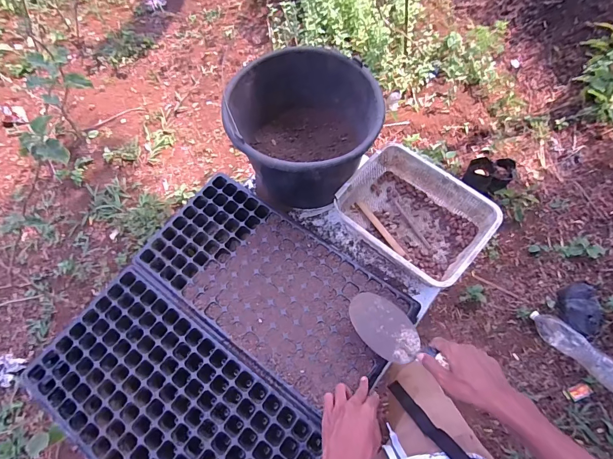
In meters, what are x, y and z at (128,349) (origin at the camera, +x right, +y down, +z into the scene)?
(-0.336, 0.226, 0.683)

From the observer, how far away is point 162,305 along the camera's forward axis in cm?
71.7

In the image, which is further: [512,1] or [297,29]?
[512,1]

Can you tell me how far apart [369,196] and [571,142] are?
1532mm

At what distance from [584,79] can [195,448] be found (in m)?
2.214

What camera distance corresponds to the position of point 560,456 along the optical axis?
38.9 cm

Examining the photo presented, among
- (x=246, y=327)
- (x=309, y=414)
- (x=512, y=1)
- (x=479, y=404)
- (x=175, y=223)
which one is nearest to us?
(x=479, y=404)

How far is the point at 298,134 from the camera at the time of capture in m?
0.872

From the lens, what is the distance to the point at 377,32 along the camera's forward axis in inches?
70.66

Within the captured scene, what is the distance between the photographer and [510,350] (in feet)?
4.332

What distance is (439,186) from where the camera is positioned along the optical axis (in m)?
0.790

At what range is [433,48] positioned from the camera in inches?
74.14

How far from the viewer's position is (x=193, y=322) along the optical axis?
69.7 cm

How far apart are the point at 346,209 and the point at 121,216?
4.007 ft

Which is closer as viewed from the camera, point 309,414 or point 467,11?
point 309,414

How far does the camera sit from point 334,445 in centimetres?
48.0

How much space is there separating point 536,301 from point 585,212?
52.5 centimetres

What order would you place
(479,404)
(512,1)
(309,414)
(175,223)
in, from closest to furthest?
(479,404), (309,414), (175,223), (512,1)

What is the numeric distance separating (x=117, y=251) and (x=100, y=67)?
3.926 feet

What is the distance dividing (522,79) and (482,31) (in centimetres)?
37.4

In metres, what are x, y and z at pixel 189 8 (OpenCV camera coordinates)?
(-0.769, -1.454, 2.381)

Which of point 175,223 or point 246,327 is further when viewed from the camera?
point 175,223

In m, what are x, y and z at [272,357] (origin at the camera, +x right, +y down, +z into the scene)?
(-0.062, 0.233, 0.659)
